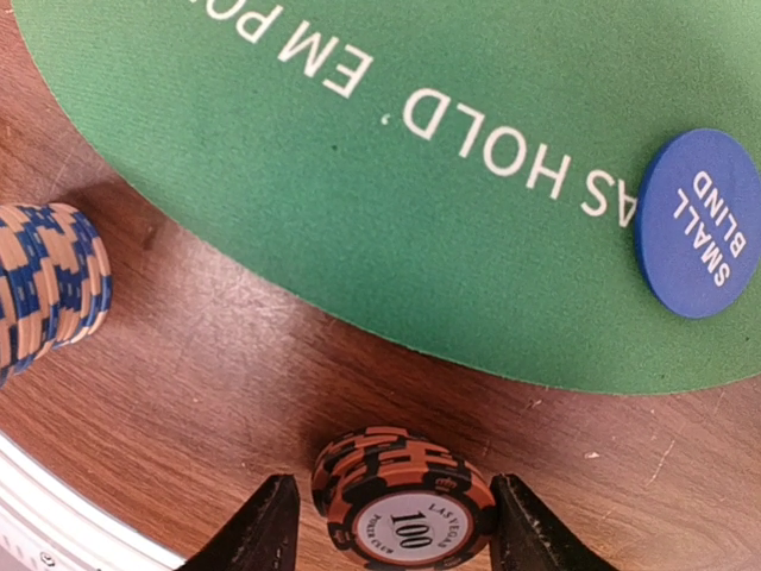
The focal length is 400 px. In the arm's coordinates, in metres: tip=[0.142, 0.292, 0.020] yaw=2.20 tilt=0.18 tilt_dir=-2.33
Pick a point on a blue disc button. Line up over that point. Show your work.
Blue disc button: at (698, 211)
Going straight down, the gripper lands at: (392, 499)
Error right in the image ≈ 0.076 m
Error up in the image ≈ 0.072 m
Image right, in the arm's axes = (cos(yaw), sin(yaw)) = (cos(2.20), sin(2.20)) = (-0.589, 0.808)
Image up, in the arm's axes = (-sin(yaw), cos(yaw)) = (-0.808, -0.589)
Move = error right × image right + error up × image up = 0.076 × (-0.589, 0.808) + 0.072 × (-0.808, -0.589) = (-0.103, 0.019) m
Goal = tip + move = (0.142, 0.292) + (-0.103, 0.019) = (0.039, 0.311) m
Length of the move = √((-0.103)² + 0.019²) = 0.105 m
Lined up before moving (within 0.02 m)? 0.105 ≥ 0.02, so no
